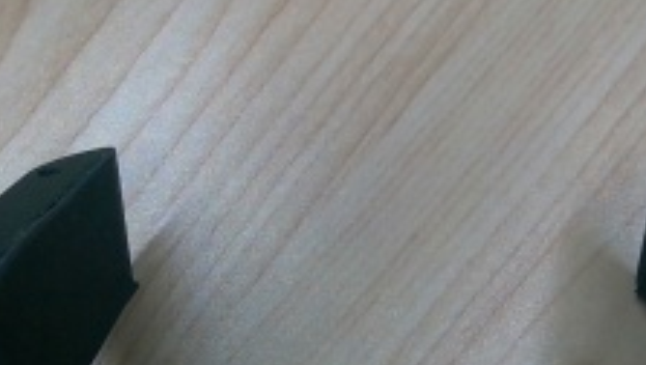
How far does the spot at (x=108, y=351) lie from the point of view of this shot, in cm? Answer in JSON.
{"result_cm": 9.8}
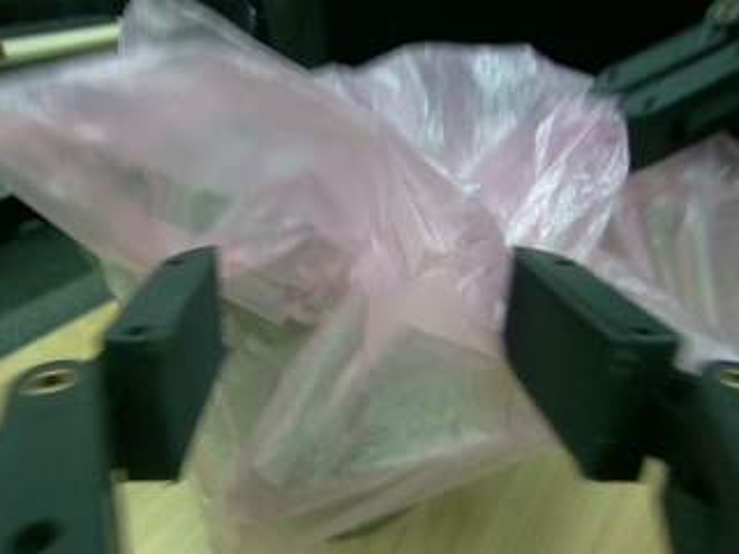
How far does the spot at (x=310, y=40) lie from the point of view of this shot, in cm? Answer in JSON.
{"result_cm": 142.0}
